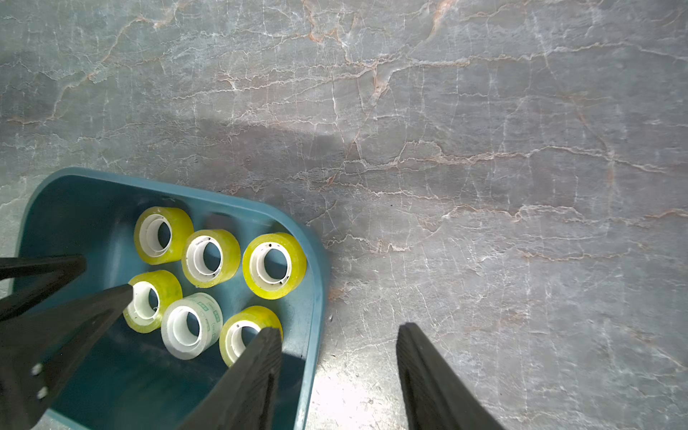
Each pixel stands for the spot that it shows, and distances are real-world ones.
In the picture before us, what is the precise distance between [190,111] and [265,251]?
152 mm

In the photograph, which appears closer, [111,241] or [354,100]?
[354,100]

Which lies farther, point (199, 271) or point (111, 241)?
point (111, 241)

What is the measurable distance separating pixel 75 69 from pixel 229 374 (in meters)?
0.384

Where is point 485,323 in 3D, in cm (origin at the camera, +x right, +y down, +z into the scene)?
(10.5, 7.6, 17.2)

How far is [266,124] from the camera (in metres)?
0.216

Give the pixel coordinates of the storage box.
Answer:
[316, 283]

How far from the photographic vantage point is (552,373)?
0.163 metres

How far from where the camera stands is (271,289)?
7.31 inches

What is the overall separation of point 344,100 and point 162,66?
7.66 inches

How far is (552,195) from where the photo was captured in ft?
0.552

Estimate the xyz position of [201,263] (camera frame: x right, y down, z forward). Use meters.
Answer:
(-0.119, 0.044, 0.208)

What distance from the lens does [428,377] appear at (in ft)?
0.221

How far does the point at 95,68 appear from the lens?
26.3 cm

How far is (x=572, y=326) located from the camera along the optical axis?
0.531 ft

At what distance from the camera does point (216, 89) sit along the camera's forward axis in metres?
0.229

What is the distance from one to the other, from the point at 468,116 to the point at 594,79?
0.083 m

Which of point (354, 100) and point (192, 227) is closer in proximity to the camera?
point (354, 100)
